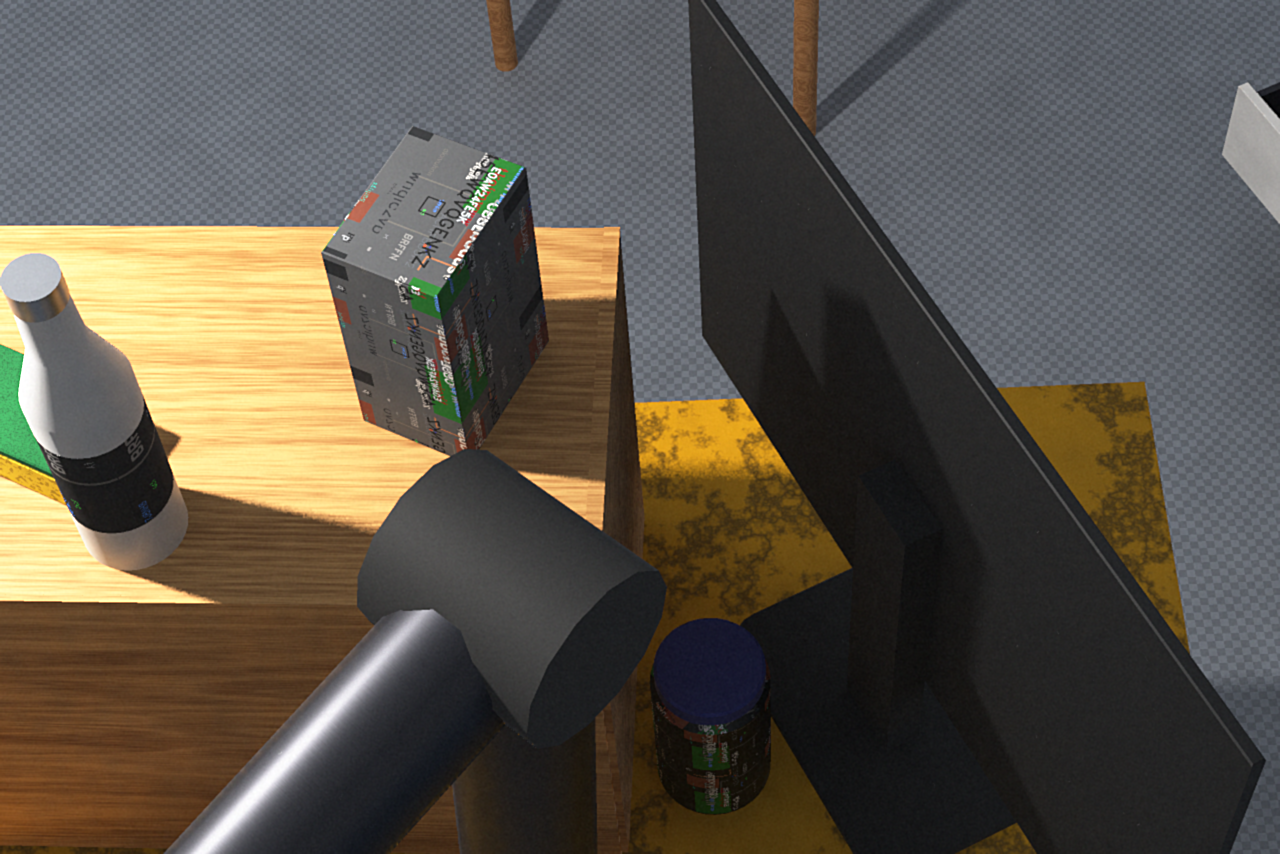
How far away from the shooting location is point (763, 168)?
1.43m

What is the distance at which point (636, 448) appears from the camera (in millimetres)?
1636

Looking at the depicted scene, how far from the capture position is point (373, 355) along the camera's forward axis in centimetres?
131.5

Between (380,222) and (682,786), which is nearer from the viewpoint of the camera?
(380,222)

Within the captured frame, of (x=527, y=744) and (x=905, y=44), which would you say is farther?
(x=905, y=44)

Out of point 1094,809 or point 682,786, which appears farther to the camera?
point 682,786

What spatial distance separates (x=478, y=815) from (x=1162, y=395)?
5.108 ft

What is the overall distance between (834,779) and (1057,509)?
440 mm

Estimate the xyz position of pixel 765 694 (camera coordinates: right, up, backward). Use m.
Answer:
(0.079, -0.169, -1.509)

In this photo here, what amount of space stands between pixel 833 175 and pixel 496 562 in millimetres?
382

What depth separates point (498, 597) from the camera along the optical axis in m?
1.05

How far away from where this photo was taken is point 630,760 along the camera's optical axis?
63.01 inches

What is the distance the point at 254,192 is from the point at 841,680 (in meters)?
1.39

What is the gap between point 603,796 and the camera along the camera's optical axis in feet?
4.95

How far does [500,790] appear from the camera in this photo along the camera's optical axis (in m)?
1.17

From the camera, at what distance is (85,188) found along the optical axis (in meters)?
2.83

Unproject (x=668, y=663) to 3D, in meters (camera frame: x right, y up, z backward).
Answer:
(0.018, -0.149, -1.504)
